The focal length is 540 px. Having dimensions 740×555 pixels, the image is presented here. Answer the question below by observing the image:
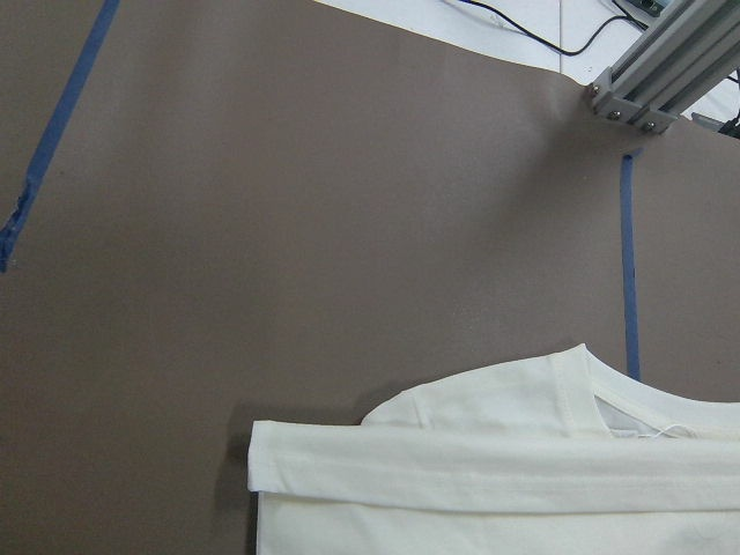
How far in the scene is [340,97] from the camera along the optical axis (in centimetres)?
38.4

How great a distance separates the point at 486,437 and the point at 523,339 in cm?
7.1

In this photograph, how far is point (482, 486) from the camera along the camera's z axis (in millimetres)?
313

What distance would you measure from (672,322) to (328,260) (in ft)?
0.834

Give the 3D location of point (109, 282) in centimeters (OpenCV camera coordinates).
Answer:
(-14.6, 0.1, 30.0)

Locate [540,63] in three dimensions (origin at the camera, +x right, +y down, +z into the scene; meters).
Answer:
(0.190, -0.243, 0.600)

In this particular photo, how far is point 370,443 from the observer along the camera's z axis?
0.304 m

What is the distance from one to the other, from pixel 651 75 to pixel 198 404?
387 mm

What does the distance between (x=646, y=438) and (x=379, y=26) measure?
1.159 feet

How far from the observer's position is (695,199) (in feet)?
1.440

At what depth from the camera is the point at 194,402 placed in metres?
0.290

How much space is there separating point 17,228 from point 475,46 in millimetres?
477

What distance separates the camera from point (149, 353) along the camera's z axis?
0.961ft

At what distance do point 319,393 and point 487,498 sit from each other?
11.4 centimetres

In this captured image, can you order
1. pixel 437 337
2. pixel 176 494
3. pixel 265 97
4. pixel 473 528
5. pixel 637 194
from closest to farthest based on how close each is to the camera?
pixel 176 494
pixel 473 528
pixel 437 337
pixel 265 97
pixel 637 194

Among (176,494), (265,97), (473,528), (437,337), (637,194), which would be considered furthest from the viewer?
(637,194)

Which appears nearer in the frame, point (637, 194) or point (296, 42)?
point (296, 42)

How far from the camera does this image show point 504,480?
31.7cm

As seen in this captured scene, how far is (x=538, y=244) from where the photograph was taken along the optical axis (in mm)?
384

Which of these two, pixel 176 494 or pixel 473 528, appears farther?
pixel 473 528

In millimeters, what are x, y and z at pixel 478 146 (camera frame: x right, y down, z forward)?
(80, -100, 400)

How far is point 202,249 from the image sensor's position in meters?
0.320
